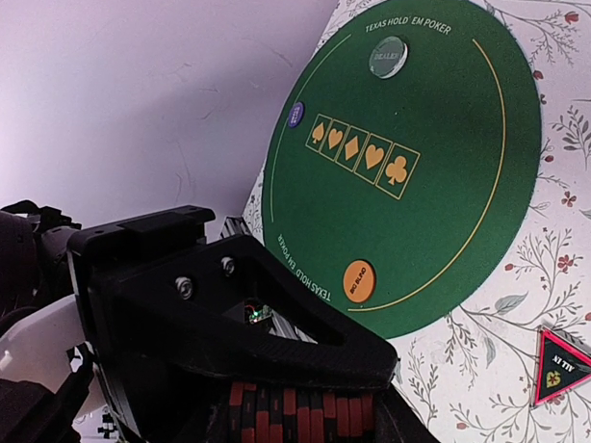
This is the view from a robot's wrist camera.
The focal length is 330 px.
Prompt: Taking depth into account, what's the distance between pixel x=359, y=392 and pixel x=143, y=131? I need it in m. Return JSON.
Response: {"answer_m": 0.624}

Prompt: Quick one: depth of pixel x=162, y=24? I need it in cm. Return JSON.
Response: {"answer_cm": 47.7}

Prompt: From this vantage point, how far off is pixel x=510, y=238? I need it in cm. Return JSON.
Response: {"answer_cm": 23.3}

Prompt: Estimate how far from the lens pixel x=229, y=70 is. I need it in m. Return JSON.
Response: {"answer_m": 0.575}

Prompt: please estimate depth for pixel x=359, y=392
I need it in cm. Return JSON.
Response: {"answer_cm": 7.6}

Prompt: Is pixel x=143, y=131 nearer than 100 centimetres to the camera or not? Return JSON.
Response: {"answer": true}

